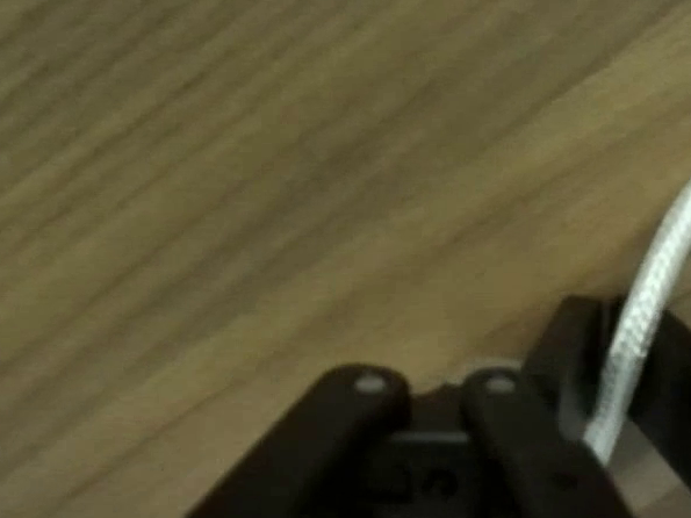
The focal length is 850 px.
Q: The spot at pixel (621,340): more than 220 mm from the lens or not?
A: no
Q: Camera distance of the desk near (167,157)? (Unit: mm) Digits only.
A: 151
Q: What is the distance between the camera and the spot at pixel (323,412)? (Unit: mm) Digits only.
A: 120
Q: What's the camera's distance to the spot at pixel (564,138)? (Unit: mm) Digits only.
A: 153
